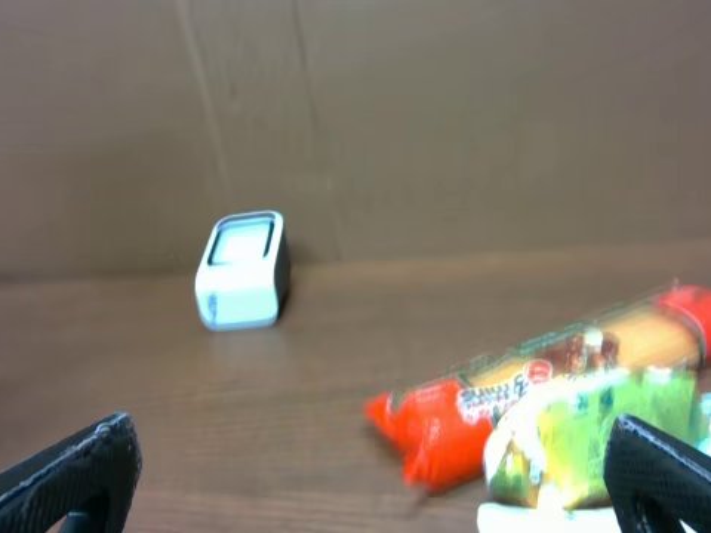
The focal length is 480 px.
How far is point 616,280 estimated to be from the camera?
0.506m

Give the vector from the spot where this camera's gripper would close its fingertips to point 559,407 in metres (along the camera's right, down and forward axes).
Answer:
(0.116, 0.048, 0.181)

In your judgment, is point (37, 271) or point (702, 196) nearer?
point (702, 196)

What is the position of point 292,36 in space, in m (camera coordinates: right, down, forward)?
(-0.073, -0.270, 0.562)

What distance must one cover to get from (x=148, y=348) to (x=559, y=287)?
452 mm

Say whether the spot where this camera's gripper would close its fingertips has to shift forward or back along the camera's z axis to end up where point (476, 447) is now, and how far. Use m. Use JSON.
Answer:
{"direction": "forward", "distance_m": 0.204}

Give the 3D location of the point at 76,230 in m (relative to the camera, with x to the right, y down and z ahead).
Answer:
(-0.426, -0.056, 0.743)

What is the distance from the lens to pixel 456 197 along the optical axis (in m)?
0.603

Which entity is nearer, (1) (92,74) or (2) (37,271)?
(1) (92,74)

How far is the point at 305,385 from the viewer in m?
0.429

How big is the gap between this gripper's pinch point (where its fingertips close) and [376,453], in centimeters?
26.8

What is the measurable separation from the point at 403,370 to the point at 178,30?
48.6cm

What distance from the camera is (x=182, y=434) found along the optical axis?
395mm

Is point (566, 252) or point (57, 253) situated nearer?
point (566, 252)

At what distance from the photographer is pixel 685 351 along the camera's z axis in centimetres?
34.5

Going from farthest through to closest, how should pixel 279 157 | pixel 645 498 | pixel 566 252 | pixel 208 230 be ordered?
pixel 208 230
pixel 279 157
pixel 566 252
pixel 645 498

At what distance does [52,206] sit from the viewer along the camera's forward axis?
0.735m

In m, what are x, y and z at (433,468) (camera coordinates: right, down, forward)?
(0.048, 0.124, 0.293)

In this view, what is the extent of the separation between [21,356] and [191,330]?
0.202 metres

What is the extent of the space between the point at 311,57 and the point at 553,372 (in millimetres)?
442

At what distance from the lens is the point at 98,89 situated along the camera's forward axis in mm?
640

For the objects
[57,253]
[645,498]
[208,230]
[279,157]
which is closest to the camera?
[645,498]

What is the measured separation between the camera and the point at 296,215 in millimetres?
657

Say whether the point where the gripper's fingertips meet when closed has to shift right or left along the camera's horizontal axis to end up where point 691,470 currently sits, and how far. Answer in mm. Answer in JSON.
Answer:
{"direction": "right", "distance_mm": 47}

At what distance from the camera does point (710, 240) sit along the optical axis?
21.71 inches

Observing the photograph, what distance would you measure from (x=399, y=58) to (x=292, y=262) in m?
0.306

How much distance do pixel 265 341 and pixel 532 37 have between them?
1.424ft
